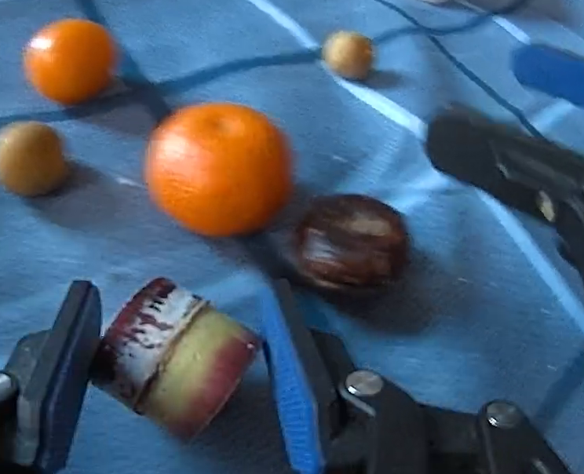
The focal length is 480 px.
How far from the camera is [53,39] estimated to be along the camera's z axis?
0.542 ft

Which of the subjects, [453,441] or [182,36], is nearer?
[453,441]

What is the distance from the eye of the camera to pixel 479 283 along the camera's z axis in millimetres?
175

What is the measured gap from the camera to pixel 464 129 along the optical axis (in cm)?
11.0

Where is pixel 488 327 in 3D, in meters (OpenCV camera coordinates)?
(0.073, 0.034, 0.165)

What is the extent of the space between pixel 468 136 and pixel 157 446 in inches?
4.34

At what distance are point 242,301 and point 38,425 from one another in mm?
87

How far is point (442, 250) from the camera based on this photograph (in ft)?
0.588

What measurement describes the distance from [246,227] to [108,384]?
0.072m

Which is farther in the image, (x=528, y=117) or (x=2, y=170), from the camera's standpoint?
(x=528, y=117)

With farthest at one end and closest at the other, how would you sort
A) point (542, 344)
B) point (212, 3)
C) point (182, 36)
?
point (212, 3), point (182, 36), point (542, 344)

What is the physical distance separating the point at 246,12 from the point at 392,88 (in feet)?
0.325

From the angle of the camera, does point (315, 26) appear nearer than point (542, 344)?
No

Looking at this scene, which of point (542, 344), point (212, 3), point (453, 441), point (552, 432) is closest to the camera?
point (453, 441)

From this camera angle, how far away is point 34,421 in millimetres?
68

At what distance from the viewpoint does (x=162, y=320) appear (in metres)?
0.101

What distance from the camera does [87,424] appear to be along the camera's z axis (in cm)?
11.3

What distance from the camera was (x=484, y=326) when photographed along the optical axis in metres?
0.165

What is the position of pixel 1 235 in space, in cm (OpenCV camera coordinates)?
(-9.4, 0.2, 13.7)

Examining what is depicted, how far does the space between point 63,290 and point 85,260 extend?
0.013m

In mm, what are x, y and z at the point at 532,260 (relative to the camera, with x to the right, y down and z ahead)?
(105, 13, 189)

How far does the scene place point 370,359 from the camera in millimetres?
149

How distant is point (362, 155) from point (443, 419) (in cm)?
14.0
